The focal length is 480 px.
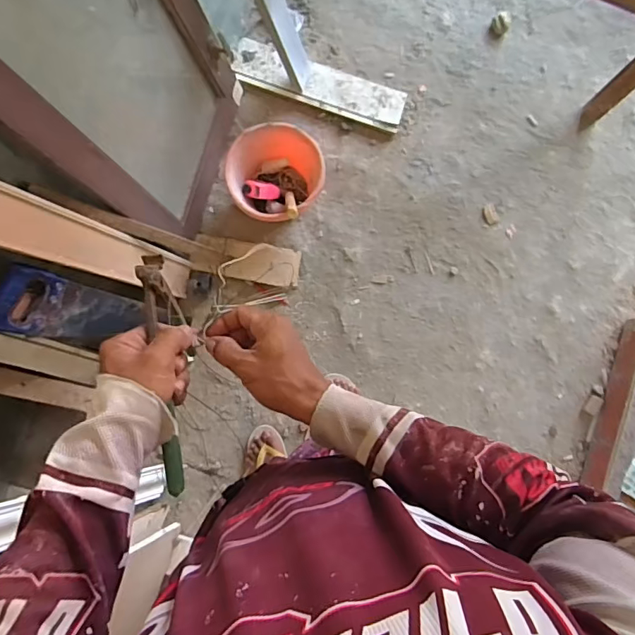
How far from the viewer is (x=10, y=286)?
36.30 inches

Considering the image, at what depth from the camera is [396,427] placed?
1.339 feet

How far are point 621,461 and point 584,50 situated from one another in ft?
4.03

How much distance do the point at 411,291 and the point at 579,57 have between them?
2.849ft

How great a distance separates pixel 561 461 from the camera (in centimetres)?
135.9

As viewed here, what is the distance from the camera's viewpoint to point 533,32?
4.799 ft

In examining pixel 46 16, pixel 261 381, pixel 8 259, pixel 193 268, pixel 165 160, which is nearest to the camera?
pixel 261 381

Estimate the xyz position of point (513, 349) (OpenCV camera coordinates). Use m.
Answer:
(0.590, 0.099, 1.380)

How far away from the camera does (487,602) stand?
0.21 m

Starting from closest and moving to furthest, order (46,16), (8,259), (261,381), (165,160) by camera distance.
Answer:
1. (261,381)
2. (46,16)
3. (8,259)
4. (165,160)

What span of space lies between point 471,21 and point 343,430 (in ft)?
4.80

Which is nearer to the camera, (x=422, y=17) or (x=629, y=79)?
(x=629, y=79)

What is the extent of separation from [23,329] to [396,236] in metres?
0.93

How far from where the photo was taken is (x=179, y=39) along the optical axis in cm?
114.8

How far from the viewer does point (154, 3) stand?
1055 mm

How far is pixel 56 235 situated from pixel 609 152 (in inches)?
58.83

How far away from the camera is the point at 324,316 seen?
1380mm

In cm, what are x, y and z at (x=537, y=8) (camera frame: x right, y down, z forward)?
(65.9, -90.6, 147.1)

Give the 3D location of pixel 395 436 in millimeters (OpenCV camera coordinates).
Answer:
(69, 105, 405)

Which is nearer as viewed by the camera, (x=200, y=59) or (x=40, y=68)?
(x=40, y=68)

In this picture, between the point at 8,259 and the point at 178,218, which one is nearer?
the point at 8,259

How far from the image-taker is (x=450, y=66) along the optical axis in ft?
4.76

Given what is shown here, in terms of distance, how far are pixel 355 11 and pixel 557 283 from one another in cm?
98.2
